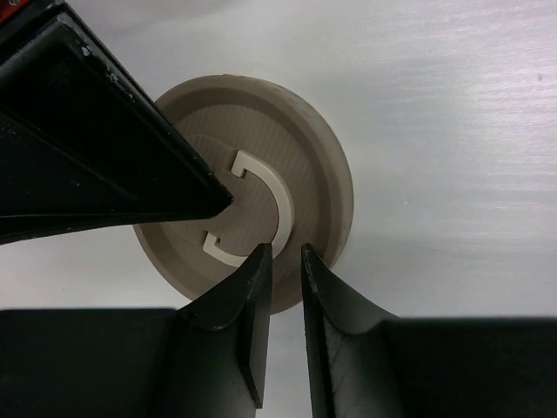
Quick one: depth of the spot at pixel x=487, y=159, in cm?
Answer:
Depth: 13.1cm.
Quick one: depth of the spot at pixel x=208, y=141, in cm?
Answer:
Depth: 15.3cm.
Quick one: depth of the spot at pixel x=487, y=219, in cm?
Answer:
Depth: 13.6cm.
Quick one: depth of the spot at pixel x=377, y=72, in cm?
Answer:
Depth: 13.7cm.
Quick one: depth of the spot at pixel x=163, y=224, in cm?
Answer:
Depth: 17.4cm.
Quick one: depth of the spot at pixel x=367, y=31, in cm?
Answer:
Depth: 13.4cm.
